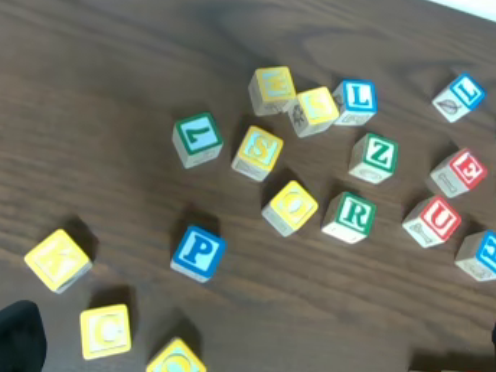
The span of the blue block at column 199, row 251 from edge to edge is 29 millimetres.
